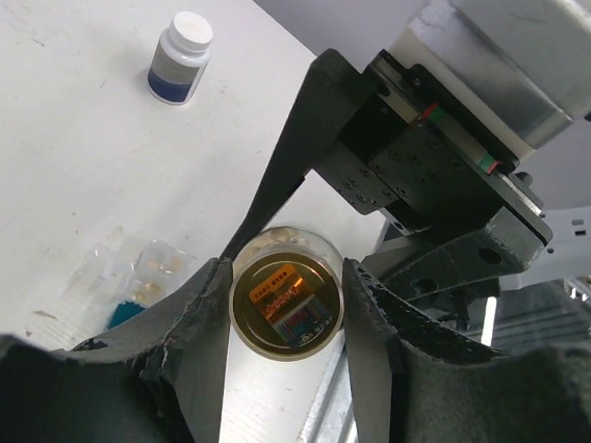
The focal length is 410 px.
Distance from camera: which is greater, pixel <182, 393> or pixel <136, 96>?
Pixel <136, 96>
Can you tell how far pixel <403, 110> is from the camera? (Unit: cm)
About 14.6 cm
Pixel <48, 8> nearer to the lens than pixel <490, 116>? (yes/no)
No
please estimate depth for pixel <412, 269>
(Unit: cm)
About 16.4 cm
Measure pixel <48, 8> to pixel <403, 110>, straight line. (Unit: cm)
About 42.6 cm
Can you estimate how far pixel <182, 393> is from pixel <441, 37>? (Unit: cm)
About 9.1 cm
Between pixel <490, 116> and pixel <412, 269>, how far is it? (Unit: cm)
About 6.4 cm
